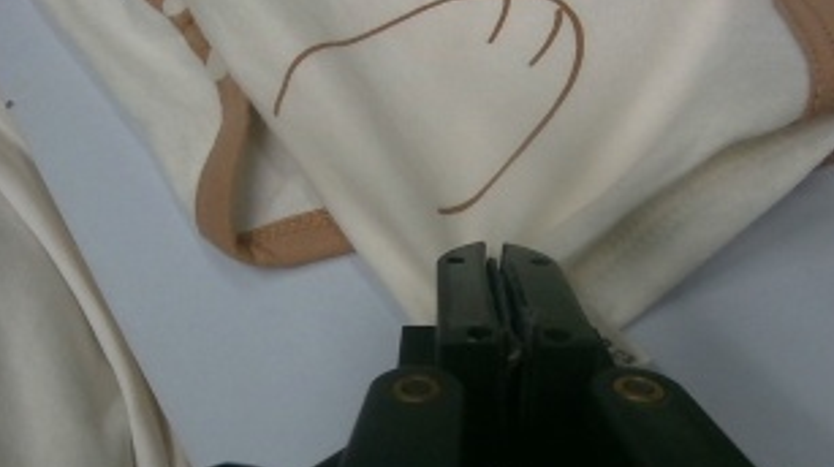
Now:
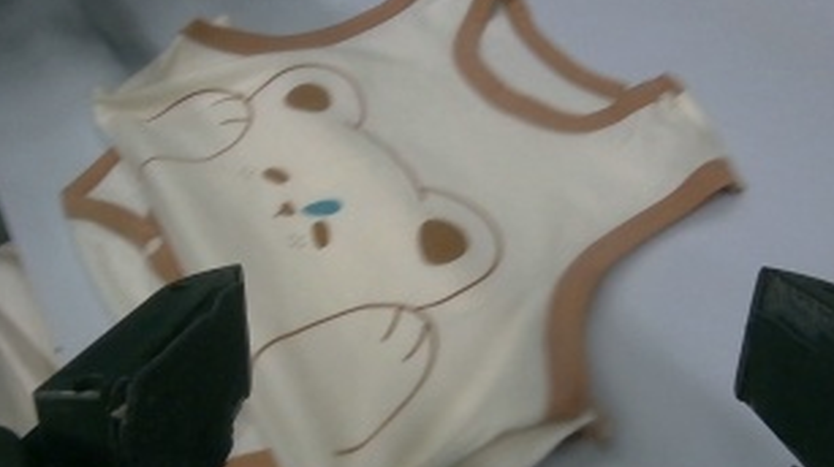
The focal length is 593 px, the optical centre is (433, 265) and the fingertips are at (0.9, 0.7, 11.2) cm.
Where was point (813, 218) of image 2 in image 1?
out of view
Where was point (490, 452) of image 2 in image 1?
[707, 176]
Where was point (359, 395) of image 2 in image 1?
[467, 120]
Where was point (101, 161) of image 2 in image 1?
out of view
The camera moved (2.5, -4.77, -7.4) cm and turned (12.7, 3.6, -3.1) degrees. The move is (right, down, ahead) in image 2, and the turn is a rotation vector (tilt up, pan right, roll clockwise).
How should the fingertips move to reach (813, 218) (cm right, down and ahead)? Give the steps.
In image 1: out of view, so can't triangulate
Estimated depth ≈ 22.9 cm
Right of the camera = (x - centre x) * depth / focal length = (813 - 433) * 22.9 / 593 = 14.7 cm
Down from the camera = (y - centre y) * depth / focal length = (218 - 265) * 22.9 / 593 = -1.8 cm
Offset = (right, down, depth) - fingertips = (14.7, -1.8, 22.9) - (0.9, 0.7, 11.2) = (13.8, -2.5, 11.7) cm
Is that point where the fingertips would close? no
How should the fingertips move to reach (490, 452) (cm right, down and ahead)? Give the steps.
In image 1: (707, 176)
Lens distortion: small
Without the rotation = (707, 176) rotated by (-12.7, -3.6, 3.1) degrees = (662, 322)
Shift in x = 662 - 490 = 172 px
Pixels from centre = 662 - 433 = 229 px
Depth = (focal length * move right - pixels from centre * move ahead) / shift = (593 * 2.5 - 229 * (-7.4)) / 172 = (1482.5 - (-1694.6)) / 172 = 3177.1 / 172 = 18.5 cm
Right of the camera = (x - centre x) * depth / focal length = (490 - 433) * 18.5 / 593 = 1.8 cm
Down from the camera = (y - centre y) * depth / focal length = (452 - 265) * 18.5 / 593 = 5.8 cm
Offset = (right, down, depth) - fingertips = (1.8, 5.8, 18.5) - (0.9, 0.7, 11.2) = (0.9, 5.1, 7.3) cm
Is that point where the fingertips would close? no
